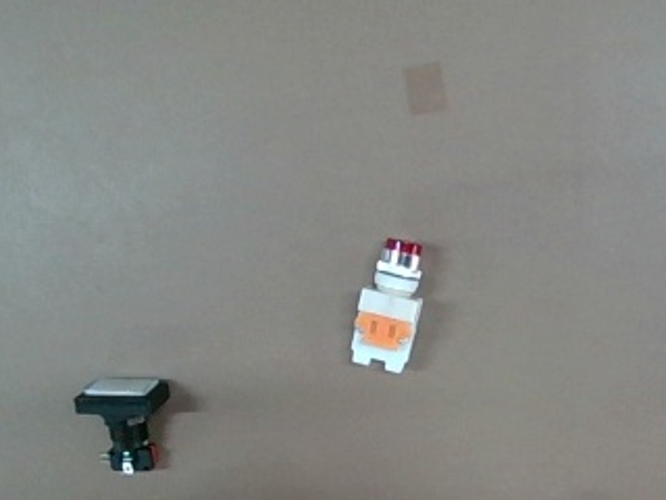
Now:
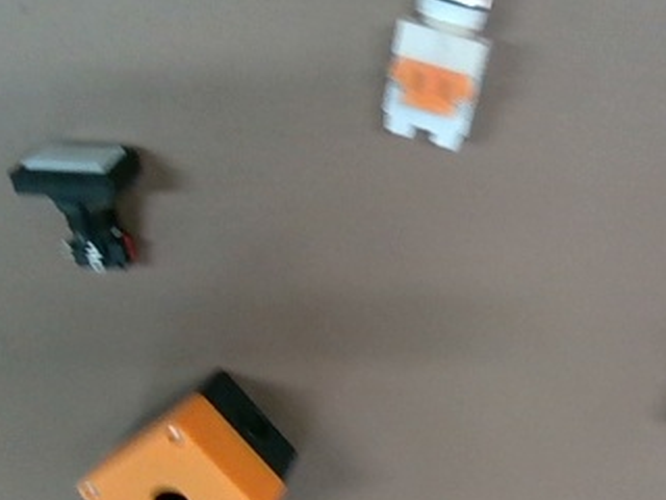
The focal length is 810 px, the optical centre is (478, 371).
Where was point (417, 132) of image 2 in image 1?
[373, 362]
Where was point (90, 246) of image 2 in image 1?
[125, 454]
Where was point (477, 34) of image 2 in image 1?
[413, 295]
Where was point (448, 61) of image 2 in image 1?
[394, 313]
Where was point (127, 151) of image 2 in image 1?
[161, 381]
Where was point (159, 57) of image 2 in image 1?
[191, 317]
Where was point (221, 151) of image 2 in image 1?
[231, 381]
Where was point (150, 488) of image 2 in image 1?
out of view
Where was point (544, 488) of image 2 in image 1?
out of view
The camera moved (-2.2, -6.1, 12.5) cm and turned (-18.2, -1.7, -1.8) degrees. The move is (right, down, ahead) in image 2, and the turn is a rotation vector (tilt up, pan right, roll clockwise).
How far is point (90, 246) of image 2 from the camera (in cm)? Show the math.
Same point in image 1: (125, 454)
Lens distortion: small
Without the rotation = (125, 454) rotated by (18.2, 1.7, 1.8) degrees = (148, 183)
Disparity in y = 183 - 246 = -63 px
Pixels from centre = 183 - 371 = -188 px
Depth = (focal length * move down - pixels from centre * move ahead) / disparity = (810 * (-6.1) - (-188) * 12.5) / (-63) = (-4941 - (-2350)) / (-63) = -2591 / (-63) = 41.1 cm
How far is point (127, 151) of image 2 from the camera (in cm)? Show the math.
Same point in image 1: (161, 381)
Lens distortion: small
Without the rotation = (161, 381) rotated by (18.2, 1.7, 1.8) degrees = (178, 107)
Disparity in x = 178 - 127 = 51 px
Pixels from centre = 178 - 478 = -300 px
Depth = (focal length * move right - pixels from centre * move ahead) / disparity = (810 * (-2.2) - (-300) * 12.5) / 51 = (-1782 - (-3750)) / 51 = 1968 / 51 = 38.6 cm
